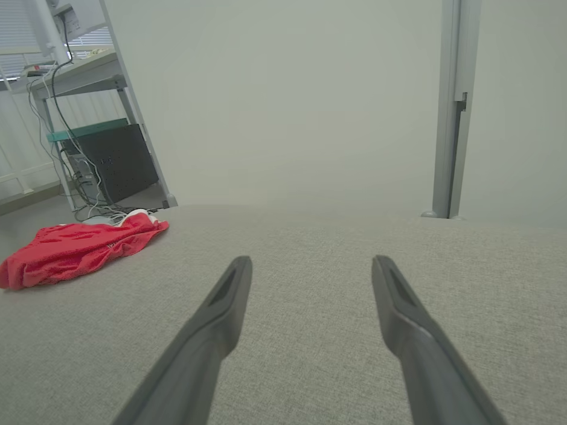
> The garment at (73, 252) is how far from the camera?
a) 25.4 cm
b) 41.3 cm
b
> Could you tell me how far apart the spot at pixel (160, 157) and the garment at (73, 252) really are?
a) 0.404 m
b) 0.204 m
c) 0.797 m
c
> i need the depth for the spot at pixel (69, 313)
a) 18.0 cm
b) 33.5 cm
b
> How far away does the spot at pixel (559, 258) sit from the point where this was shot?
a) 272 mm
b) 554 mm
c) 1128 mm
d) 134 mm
a
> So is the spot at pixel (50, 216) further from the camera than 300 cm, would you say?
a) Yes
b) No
b
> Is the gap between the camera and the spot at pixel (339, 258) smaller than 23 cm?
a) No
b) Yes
a
